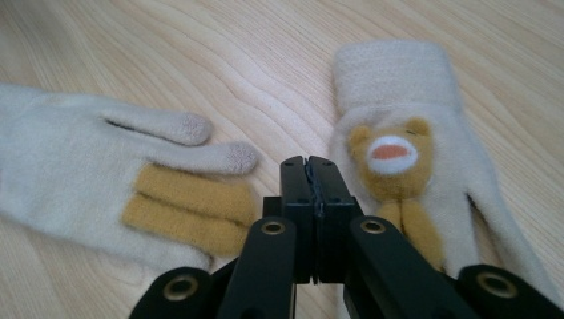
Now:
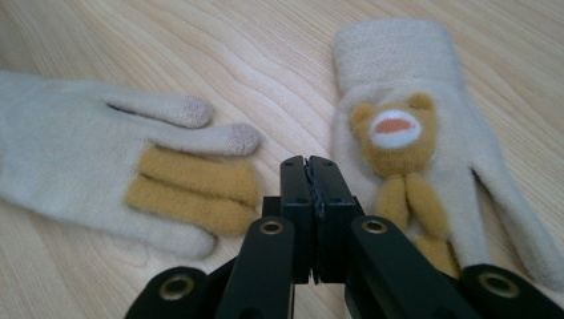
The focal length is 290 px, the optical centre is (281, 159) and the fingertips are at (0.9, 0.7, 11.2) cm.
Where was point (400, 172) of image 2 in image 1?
[396, 198]
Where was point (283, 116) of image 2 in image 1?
[282, 135]
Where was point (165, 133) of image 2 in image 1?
[164, 151]
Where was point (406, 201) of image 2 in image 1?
[401, 227]
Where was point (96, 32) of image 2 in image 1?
[97, 44]
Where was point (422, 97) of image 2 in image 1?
[419, 122]
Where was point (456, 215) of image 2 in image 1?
[451, 242]
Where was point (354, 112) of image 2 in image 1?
[352, 134]
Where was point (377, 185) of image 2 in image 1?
[372, 208]
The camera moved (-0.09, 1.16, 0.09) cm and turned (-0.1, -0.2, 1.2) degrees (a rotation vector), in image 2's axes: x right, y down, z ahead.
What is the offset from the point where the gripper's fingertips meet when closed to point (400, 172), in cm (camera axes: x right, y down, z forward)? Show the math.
Same point in image 1: (396, 198)
Lens distortion: small
Without the rotation = (396, 198) rotated by (0.1, 0.2, -1.2) degrees = (398, 195)
Shift in y = 195 - 172 = 23 px
Pixels from centre = 195 - 159 = 36 px
Depth = (focal length × move down - pixels from centre × move ahead) / shift = (290 × 1.16 - 36 × 0.09) / 23 = (336.4 - 3.24) / 23 = 333.16 / 23 = 14.5 cm
Right of the camera = (x - centre x) × depth / focal length = (400 - 281) × 14.5 / 290 = 6.0 cm
Down from the camera = (y - centre y) × depth / focal length = (172 - 159) × 14.5 / 290 = 0.7 cm
Offset = (right, down, depth) - fingertips = (6.0, 0.7, 14.5) - (0.9, 0.7, 11.2) = (5.1, 0.0, 3.3) cm
Would closing now pinch that exact spot? no
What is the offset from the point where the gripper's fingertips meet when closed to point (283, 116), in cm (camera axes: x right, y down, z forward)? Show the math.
Same point in image 1: (282, 135)
Lens distortion: small
Without the rotation = (282, 135) rotated by (0.1, 0.2, -1.2) degrees = (283, 134)
Shift in y = 134 - 116 = 18 px
Pixels from centre = 134 - 159 = -25 px
Depth = (focal length × move down - pixels from centre × move ahead) / shift = (290 × 1.16 - (-25) × 0.09) / 18 = (336.4 - (-2.25)) / 18 = 338.65 / 18 = 18.8 cm
Right of the camera = (x - centre x) × depth / focal length = (283 - 281) × 18.8 / 290 = 0.1 cm
Down from the camera = (y - centre y) × depth / focal length = (116 - 159) × 18.8 / 290 = -2.8 cm
Offset = (right, down, depth) - fingertips = (0.1, -2.8, 18.8) - (0.9, 0.7, 11.2) = (-0.8, -3.5, 7.6) cm
Would closing now pinch that exact spot? no
